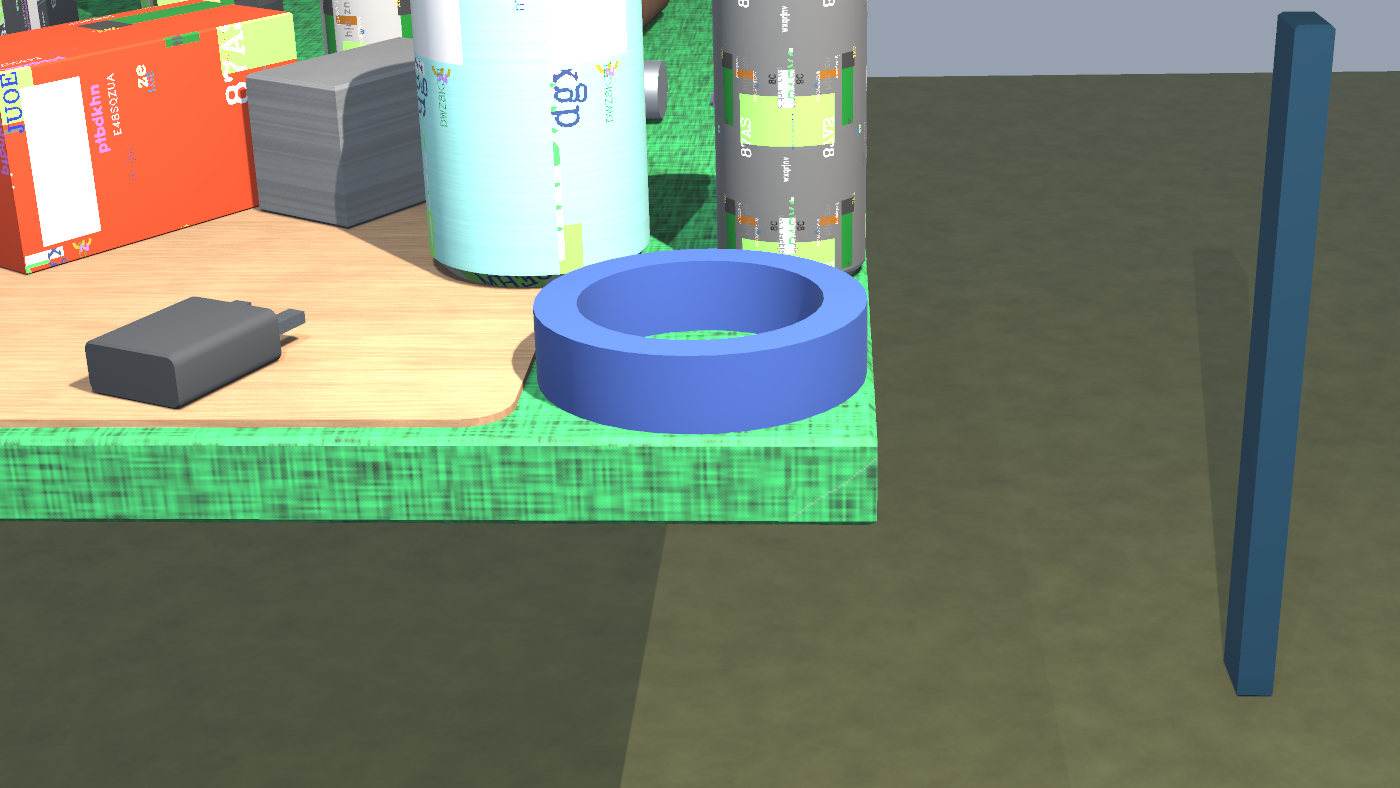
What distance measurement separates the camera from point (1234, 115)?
15.659 ft

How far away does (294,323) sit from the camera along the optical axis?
2.044 feet

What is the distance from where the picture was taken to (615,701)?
87.41 inches

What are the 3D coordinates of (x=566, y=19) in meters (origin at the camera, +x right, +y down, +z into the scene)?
(-0.044, -0.124, 0.642)

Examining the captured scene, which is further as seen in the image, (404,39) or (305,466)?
(404,39)

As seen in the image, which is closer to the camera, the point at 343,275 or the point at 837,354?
the point at 837,354

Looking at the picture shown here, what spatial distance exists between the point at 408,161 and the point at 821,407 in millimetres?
269

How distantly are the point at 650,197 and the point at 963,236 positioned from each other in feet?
10.322

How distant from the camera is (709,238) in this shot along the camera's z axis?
28.99 inches

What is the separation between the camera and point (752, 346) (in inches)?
21.79

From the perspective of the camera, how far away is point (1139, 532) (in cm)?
259.9

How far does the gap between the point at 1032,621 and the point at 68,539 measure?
1.309 m

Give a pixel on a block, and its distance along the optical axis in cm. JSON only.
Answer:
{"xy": [339, 135], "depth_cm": 73.6}

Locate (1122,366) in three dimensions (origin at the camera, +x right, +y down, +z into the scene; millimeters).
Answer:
(693, -45, 3180)

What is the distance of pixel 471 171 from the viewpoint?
0.662 m

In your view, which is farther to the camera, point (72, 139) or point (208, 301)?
point (72, 139)

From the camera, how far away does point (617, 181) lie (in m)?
0.673

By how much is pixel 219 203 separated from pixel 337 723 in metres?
1.507
